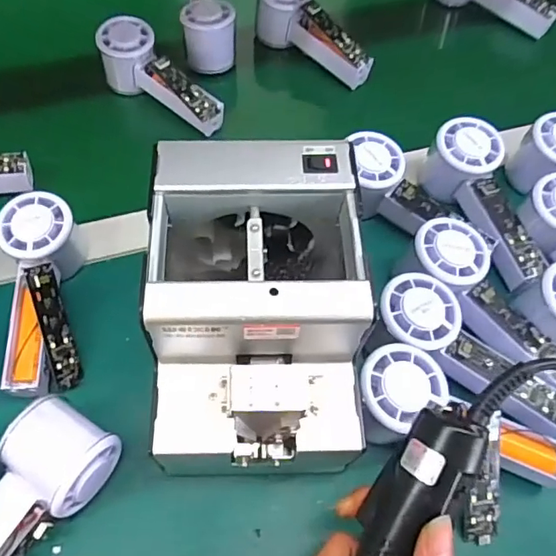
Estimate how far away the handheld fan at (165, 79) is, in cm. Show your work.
Edges: (100, 24), (207, 137)
Actual span ≈ 15.7 cm
Apparent span = √((207 - 100)² + (137 - 24)²) = 156 px
Focal length ≈ 530 px
Distance from the camera = focal length · actual span / apparent span = 530 · 15.7 / 156 = 53.3 cm
